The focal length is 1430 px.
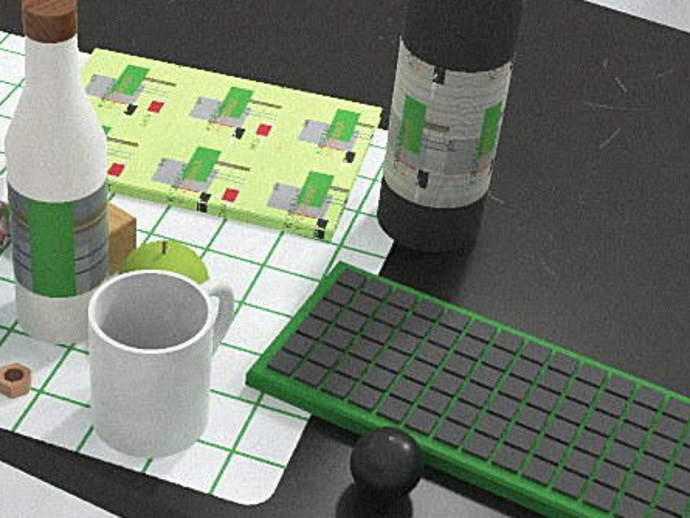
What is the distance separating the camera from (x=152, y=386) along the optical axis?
0.81 metres

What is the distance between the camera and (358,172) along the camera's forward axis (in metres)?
1.08

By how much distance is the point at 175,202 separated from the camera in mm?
1029

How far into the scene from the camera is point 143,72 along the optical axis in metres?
1.14

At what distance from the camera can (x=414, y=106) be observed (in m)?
0.95

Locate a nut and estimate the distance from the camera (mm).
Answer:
(14, 374), 881 mm

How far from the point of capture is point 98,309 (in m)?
0.83

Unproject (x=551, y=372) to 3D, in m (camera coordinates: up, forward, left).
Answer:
(-0.072, 0.910, -0.130)

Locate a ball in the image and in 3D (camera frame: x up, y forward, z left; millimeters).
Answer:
[386, 462], at (-115, 811, -24)

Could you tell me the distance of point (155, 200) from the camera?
103.2 cm

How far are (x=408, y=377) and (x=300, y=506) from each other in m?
0.12

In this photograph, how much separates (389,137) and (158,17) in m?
0.33

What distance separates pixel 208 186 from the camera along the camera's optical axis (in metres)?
1.04

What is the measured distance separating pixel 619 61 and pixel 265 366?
0.51m

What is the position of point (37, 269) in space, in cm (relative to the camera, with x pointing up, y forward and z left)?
(-0.6, 87.3, 18.8)
